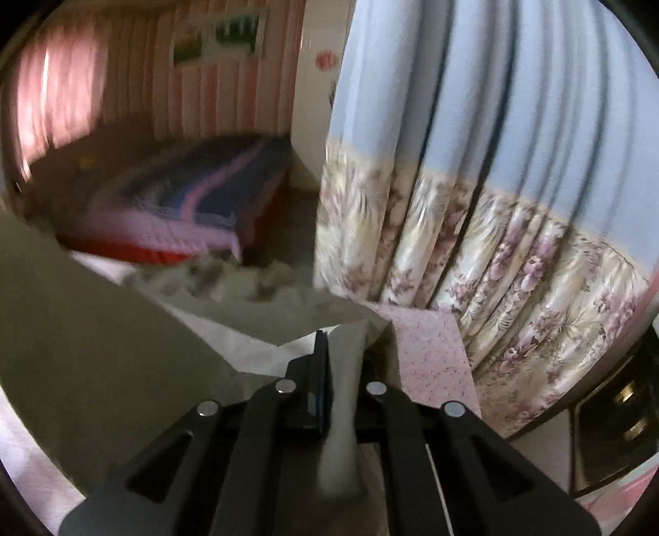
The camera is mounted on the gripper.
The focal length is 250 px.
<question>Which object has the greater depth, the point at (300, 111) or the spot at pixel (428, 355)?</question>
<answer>The point at (300, 111).</answer>
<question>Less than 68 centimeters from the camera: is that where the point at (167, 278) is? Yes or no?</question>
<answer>Yes</answer>
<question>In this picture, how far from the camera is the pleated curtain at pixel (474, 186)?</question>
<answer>That's 28.0 centimeters.</answer>
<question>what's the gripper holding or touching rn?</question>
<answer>grey-green cloth</answer>
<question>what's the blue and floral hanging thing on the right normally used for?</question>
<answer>blocking light and giving privacy</answer>
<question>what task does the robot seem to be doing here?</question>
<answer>handling fabric, maybe folding it</answer>
